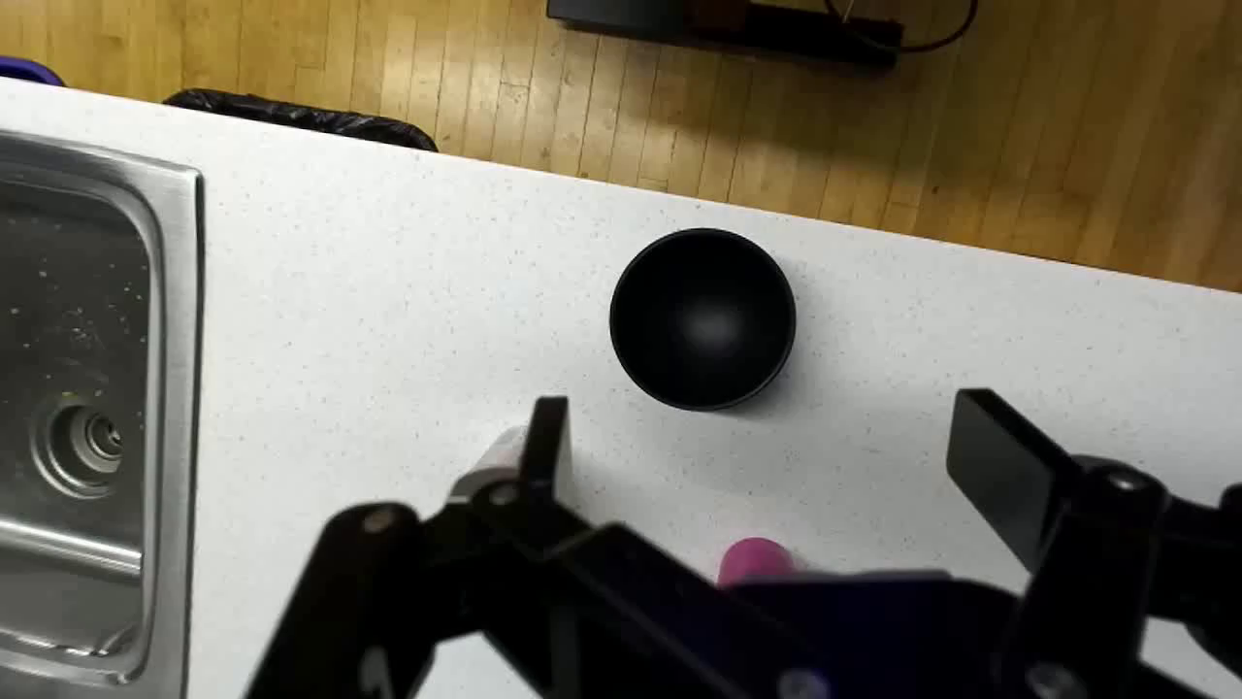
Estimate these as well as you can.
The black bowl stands 4.9 cm high.
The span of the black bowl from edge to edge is 12.4 cm.
